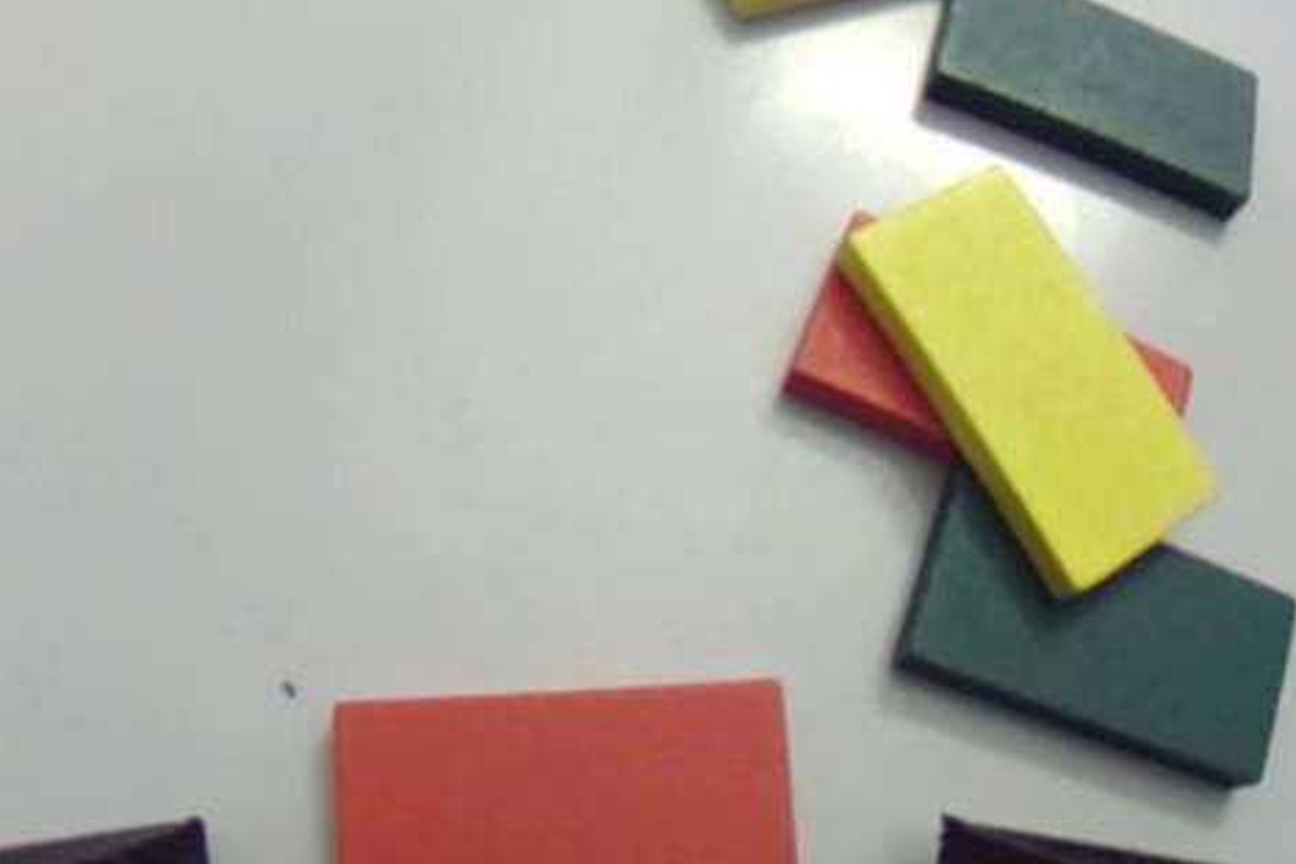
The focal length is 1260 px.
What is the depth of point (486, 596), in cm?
12.2
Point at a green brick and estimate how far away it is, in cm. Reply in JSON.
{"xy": [1139, 666], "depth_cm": 11.7}
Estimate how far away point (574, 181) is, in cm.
13.3
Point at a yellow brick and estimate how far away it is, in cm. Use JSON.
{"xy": [1042, 389], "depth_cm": 11.7}
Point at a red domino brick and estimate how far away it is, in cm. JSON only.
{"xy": [563, 804], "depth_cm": 11.2}
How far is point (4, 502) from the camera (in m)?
0.123
